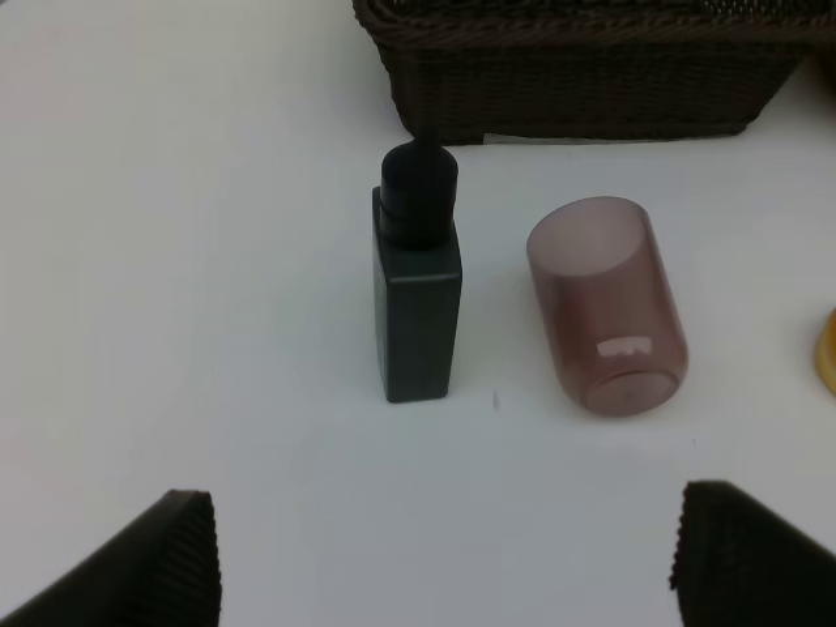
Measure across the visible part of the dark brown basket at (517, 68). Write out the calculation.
Physical size ≈ 24.5 cm
Edges: (388, 71), (792, 71)
Size in the image = 792 - 388 = 404 px
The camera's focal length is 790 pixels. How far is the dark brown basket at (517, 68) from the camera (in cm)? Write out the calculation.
Depth = focal length × physical size / size in the image = 790 × 24.5 / 404 = 47.9 cm
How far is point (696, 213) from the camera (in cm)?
50.7
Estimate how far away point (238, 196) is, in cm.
50.7
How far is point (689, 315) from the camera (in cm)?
45.6
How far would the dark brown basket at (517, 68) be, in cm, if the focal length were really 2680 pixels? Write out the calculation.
Depth = focal length × physical size / size in the image = 2680 × 24.5 / 404 = 162.5 cm
